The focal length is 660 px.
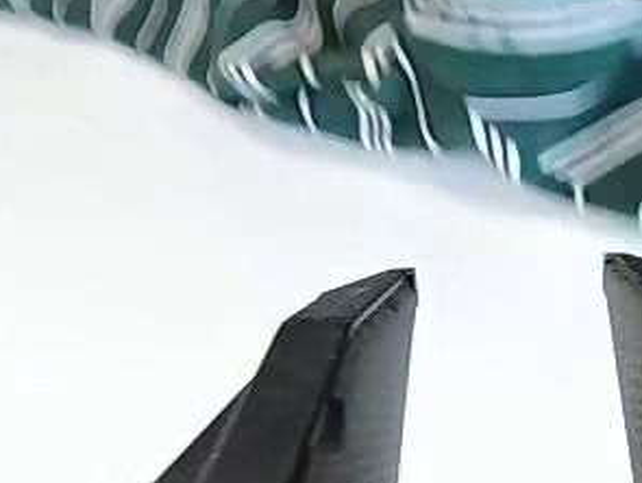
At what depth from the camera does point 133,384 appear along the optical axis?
0.791 ft

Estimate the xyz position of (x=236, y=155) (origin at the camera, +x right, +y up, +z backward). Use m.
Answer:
(-0.030, 0.031, -0.252)

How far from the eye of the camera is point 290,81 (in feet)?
0.797

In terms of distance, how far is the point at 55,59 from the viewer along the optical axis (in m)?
0.315

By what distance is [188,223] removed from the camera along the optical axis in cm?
25.3

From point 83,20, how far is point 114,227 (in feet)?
0.341

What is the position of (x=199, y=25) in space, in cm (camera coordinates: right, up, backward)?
(-4.7, 8.6, -28.0)

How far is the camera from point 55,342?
0.857 ft

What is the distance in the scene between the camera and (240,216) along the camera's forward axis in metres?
0.242

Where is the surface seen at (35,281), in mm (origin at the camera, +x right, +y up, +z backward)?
(-105, -16, -276)

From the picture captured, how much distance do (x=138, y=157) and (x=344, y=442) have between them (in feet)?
0.742

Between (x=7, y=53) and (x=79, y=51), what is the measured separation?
0.040 meters

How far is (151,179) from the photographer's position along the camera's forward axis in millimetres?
268

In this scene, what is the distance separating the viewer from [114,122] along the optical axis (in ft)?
0.943

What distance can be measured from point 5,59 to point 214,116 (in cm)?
12.1

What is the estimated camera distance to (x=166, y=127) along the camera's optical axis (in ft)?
0.897
